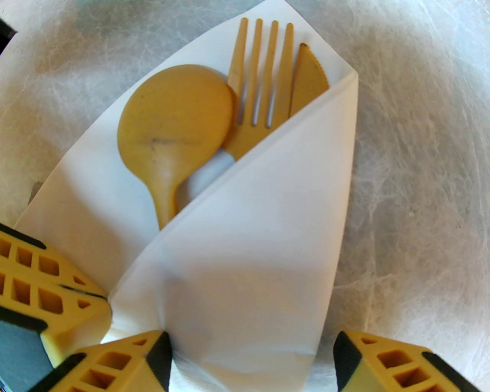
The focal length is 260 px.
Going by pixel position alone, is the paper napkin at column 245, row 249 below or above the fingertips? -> In the 2D image, the paper napkin at column 245, row 249 is above the fingertips.
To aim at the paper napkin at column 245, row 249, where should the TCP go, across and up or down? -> Shift 0.3 cm left and 3.6 cm up.
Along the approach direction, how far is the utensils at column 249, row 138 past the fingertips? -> Looks like 2.4 cm.
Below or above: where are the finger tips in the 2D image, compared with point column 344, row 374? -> The finger tips appear above point column 344, row 374 in the 2D image.
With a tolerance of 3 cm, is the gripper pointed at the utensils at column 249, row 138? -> no
